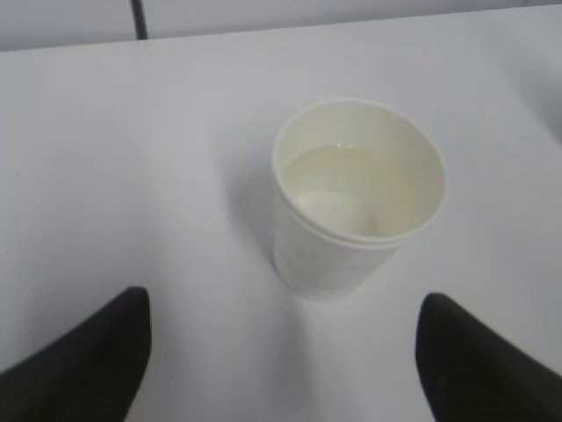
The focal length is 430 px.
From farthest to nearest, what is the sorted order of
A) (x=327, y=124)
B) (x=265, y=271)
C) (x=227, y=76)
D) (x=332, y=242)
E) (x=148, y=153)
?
(x=227, y=76)
(x=148, y=153)
(x=265, y=271)
(x=327, y=124)
(x=332, y=242)

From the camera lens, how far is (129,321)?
10.2cm

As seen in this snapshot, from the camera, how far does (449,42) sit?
0.404 metres

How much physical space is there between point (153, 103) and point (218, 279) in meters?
0.151

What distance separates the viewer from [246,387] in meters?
0.213

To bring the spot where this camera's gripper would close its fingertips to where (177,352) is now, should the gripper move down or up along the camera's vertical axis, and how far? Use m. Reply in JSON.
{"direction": "down", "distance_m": 0.046}

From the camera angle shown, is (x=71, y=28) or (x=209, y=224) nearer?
(x=209, y=224)

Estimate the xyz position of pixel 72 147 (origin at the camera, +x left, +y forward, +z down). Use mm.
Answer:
(137, 287, -33)

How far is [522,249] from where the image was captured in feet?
0.921

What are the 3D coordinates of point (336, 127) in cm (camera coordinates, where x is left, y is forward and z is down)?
(-2.8, 21.5, -3.5)

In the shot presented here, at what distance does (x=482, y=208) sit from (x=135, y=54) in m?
0.290

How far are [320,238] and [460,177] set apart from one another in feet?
0.588

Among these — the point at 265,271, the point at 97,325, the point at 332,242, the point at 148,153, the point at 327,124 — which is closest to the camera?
the point at 97,325

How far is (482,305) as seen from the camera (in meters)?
0.253

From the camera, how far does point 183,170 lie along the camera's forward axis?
288mm

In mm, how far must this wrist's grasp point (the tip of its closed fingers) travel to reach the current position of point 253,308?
121

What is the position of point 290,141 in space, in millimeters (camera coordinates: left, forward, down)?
(-4, 207, -26)

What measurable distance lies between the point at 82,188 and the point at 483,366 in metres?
0.247

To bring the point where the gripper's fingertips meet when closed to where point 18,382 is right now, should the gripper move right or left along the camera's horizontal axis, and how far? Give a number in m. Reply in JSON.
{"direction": "left", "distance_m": 0.046}

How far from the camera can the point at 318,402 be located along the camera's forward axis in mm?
212

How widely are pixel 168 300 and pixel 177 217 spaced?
0.053 metres

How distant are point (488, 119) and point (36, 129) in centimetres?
33.7

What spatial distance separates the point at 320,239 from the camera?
17.7 centimetres

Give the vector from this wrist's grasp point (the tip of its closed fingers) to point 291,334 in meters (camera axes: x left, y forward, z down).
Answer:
(-0.004, 0.110, 0.041)

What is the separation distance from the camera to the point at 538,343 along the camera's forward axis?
0.243 metres

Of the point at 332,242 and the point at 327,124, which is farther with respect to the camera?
the point at 327,124

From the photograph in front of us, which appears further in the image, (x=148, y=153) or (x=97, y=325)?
(x=148, y=153)
